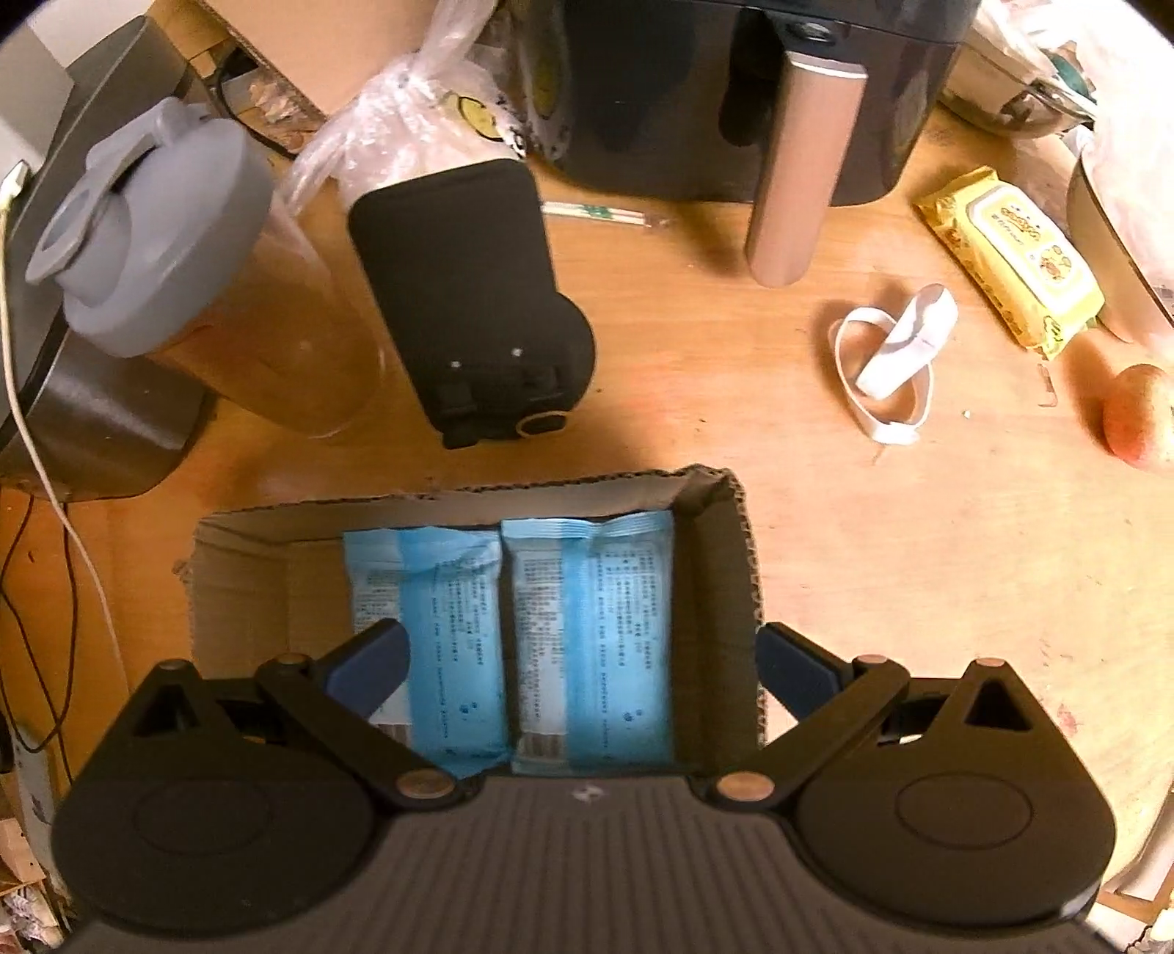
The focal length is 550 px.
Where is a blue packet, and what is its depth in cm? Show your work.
Position in the image: (593, 588)
Opposite edges: (518, 647), (668, 638)
Size in pixels = sqrt((668 - 518)^2 + (647 - 638)^2) = 150 px
Real size ≈ 6.4 cm
Distance from the camera = focal length * real size / size in pixels = 550 * 6.4 / 150 = 23.5 cm
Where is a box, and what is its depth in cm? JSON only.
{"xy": [266, 574], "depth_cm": 24.3}
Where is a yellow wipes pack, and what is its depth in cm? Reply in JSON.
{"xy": [1012, 249], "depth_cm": 24.3}
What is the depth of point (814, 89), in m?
0.145
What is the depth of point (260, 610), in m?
0.234
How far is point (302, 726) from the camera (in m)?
0.066
